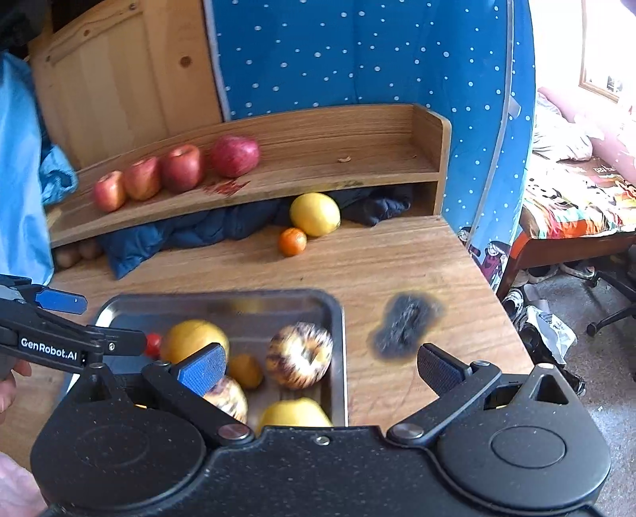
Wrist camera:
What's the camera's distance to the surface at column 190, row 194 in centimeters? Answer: approximately 37.2 cm
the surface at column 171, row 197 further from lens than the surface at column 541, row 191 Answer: nope
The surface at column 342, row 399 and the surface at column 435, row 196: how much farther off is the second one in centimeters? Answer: approximately 16.7 cm
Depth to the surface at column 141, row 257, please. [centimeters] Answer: approximately 38.0 cm
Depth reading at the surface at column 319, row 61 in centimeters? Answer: approximately 33.6 cm
